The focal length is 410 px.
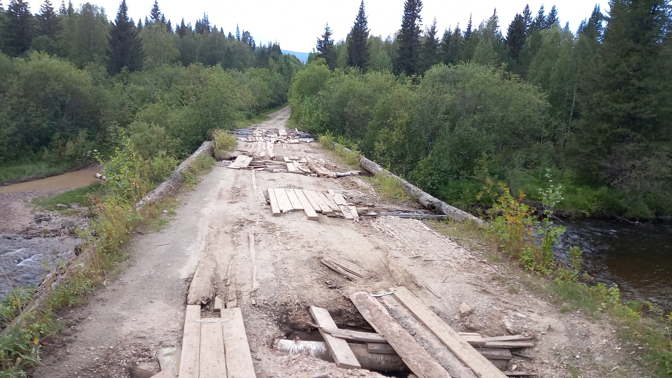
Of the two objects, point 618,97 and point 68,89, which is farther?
point 68,89

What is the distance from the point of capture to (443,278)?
529 cm

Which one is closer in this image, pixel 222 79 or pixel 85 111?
pixel 222 79

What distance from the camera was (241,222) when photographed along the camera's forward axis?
704cm

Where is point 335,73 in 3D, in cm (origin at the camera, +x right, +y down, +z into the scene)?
(-3, -813, 2850)

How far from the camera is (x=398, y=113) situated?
17.3 meters

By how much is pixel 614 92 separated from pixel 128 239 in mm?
22132

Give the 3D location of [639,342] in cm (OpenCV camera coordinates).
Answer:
(296, 150, 395)

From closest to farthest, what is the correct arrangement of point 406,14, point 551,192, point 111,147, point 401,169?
point 551,192 < point 401,169 < point 111,147 < point 406,14

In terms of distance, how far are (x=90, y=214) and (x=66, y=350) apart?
892cm

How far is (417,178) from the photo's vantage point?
15836mm

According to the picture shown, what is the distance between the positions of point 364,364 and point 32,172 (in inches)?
1077

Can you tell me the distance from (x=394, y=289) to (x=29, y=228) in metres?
15.6

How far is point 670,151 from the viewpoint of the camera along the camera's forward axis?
61.1ft

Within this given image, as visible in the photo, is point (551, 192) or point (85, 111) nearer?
point (551, 192)

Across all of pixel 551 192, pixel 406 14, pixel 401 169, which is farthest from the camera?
pixel 406 14

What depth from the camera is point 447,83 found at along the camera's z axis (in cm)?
2384

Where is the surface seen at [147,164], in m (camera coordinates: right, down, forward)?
(-4.81, -0.63, 10.37)

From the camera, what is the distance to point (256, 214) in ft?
24.8

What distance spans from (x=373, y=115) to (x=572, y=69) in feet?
55.0

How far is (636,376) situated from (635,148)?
19.2 meters

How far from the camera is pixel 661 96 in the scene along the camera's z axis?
60.5 feet

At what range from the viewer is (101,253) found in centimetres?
518
